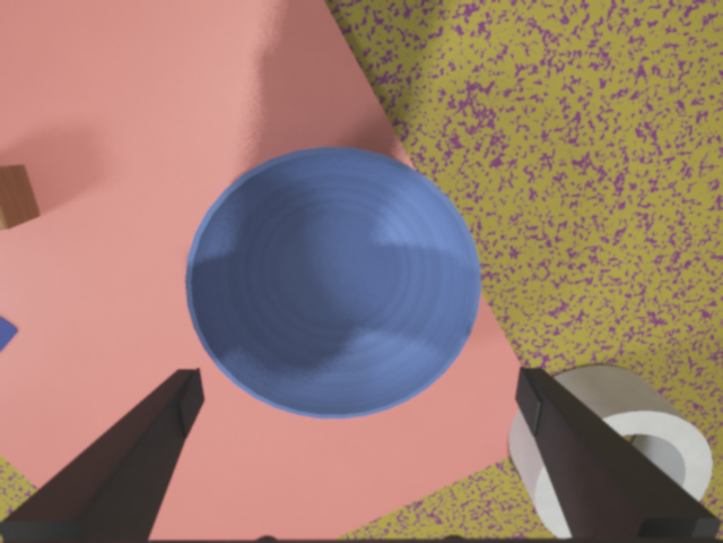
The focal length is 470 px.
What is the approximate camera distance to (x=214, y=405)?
312 mm

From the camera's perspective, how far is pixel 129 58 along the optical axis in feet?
0.78

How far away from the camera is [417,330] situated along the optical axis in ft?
0.91

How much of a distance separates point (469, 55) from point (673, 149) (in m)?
0.13

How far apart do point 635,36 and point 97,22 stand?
10.70 inches

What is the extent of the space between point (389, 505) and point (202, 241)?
241mm

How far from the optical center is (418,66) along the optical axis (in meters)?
0.25

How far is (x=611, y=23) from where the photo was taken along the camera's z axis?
24.2 cm

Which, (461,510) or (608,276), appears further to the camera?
(461,510)

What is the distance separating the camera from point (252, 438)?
1.057 ft

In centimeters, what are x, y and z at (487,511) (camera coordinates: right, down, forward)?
(9.6, 18.3, 35.8)

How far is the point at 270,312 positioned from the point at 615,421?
0.684ft

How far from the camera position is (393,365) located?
28.0 centimetres

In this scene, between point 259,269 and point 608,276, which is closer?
point 259,269

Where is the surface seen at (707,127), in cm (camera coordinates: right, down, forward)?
(19.3, -8.0, 26.2)

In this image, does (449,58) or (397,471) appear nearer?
(449,58)

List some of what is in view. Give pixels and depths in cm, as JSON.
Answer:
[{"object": "bowl", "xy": [332, 283], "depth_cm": 28.0}]

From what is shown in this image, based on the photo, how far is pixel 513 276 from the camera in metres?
0.29
